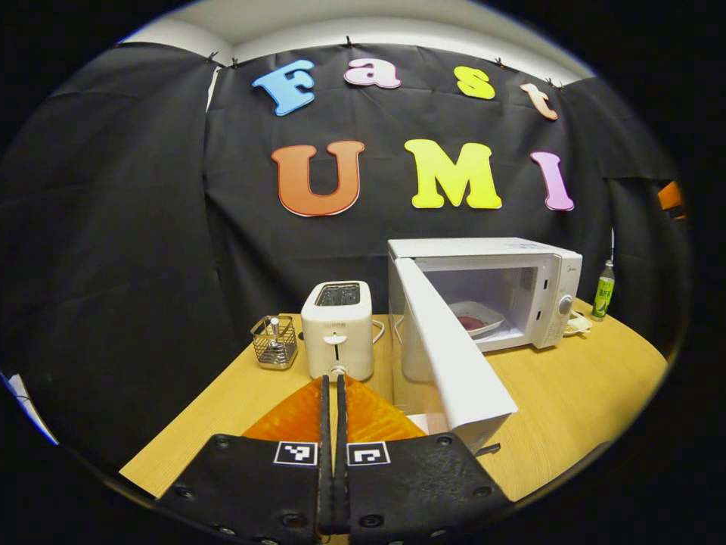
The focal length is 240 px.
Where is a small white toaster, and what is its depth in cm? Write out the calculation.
Position in the image: (338, 330)
Edges: (303, 332), (372, 330)
Apparent size = sqrt((372 - 303)^2 + (332 - 330)^2) = 69 px
True size: about 10.6 cm
Distance from the camera = focal length * true size / apparent size = 240 * 10.6 / 69 = 36.9 cm
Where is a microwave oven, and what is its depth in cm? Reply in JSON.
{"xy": [492, 286], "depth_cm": 51.8}
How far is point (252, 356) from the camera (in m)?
0.471
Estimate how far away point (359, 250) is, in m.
0.719
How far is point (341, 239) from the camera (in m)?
0.712
